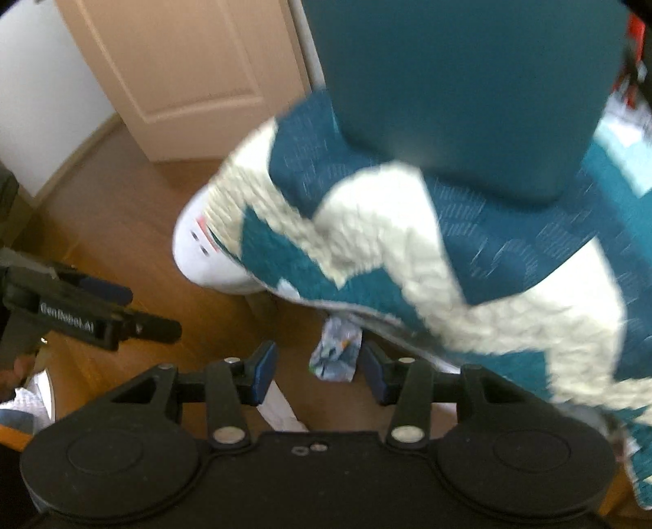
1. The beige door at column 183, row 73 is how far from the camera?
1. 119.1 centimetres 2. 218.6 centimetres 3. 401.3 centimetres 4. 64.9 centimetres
4. 64.9 centimetres
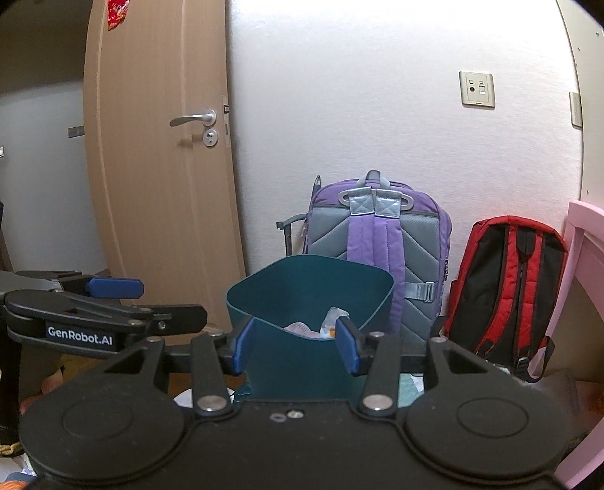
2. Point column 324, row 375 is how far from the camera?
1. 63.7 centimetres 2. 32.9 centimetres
2. 32.9 centimetres
